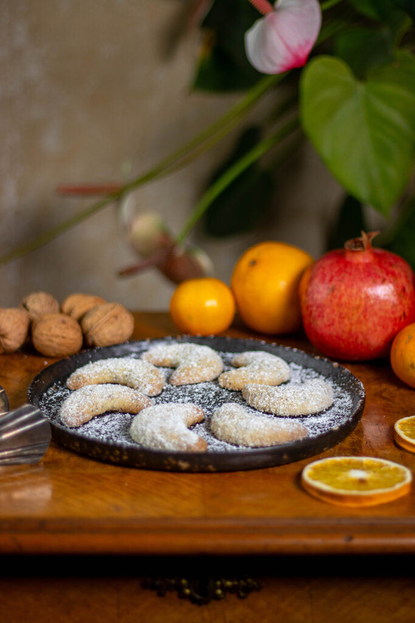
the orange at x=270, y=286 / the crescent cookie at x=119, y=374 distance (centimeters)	18.1
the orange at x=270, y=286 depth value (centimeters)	81.1
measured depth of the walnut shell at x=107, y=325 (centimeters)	78.5
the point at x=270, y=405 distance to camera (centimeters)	62.9
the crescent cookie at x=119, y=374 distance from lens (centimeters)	69.1
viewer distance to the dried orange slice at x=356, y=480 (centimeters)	54.3
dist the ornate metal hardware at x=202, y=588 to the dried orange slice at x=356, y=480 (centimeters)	11.1
